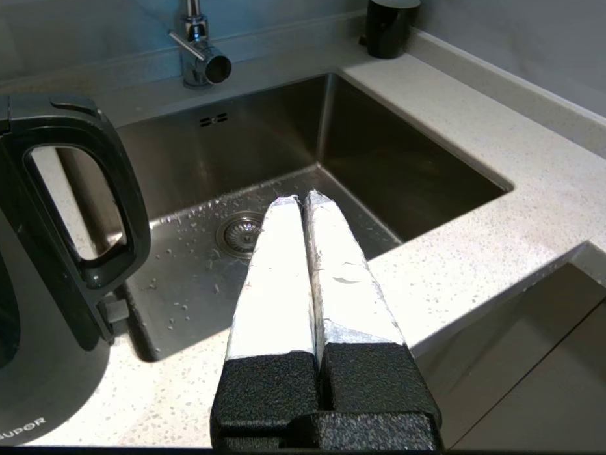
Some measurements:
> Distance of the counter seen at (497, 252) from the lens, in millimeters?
Maybe 477 millimeters.
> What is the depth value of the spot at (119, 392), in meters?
I'd say 0.331 meters.
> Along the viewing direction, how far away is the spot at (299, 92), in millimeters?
Estimated at 707 millimeters.
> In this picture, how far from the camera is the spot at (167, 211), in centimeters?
Approximately 70.1 centimeters.
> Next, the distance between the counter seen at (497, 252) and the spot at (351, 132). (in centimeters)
Close to 35.8 centimeters.
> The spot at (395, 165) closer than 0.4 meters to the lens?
no
